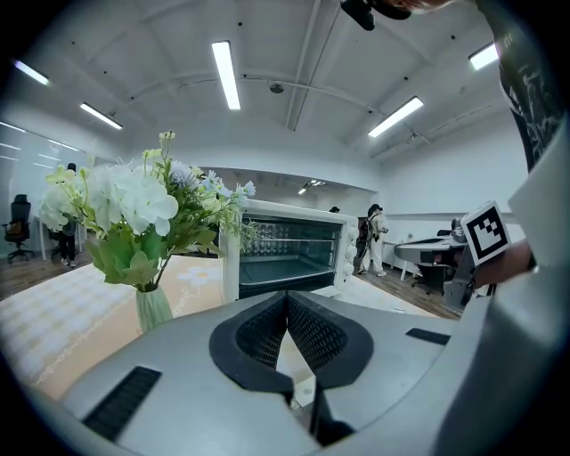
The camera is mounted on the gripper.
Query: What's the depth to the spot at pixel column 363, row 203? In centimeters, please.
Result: 451.9 cm
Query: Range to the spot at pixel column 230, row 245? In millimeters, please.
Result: 244 mm
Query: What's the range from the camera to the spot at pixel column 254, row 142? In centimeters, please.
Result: 313.1 cm
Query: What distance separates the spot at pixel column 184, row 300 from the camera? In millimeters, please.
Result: 293 mm
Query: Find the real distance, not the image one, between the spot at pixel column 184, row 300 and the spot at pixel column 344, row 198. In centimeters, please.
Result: 540.9 cm
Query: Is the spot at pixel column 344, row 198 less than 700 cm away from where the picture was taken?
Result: yes
